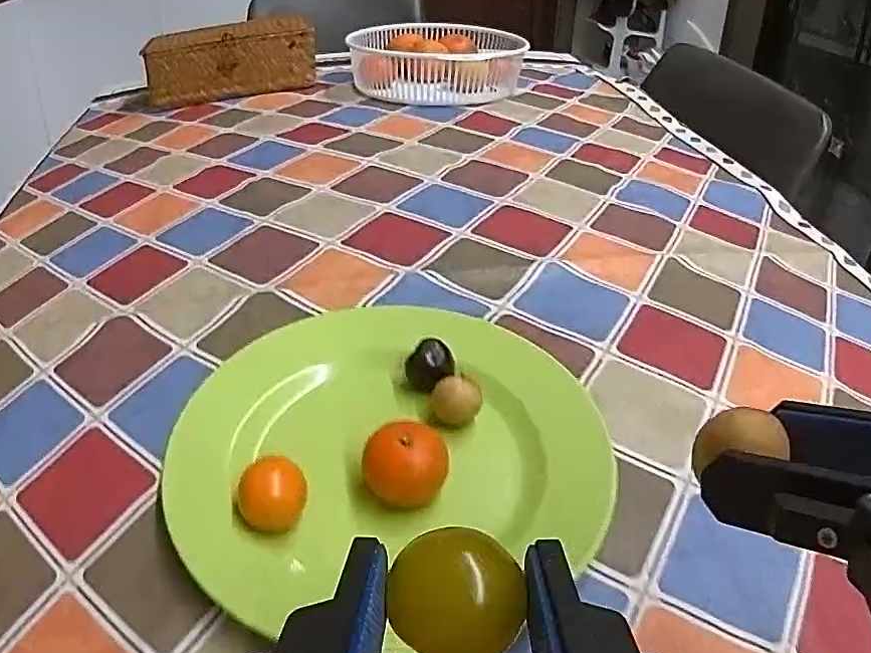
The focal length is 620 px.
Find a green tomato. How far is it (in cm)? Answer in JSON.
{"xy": [453, 595], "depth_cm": 11.2}
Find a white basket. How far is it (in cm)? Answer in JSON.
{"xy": [398, 77], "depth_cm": 74.5}
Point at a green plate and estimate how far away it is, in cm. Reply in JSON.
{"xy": [308, 391], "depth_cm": 33.6}
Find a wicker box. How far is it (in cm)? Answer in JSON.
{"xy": [263, 55], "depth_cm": 74.7}
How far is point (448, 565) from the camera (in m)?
0.12
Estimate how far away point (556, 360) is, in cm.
37.6
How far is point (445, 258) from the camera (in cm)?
45.5
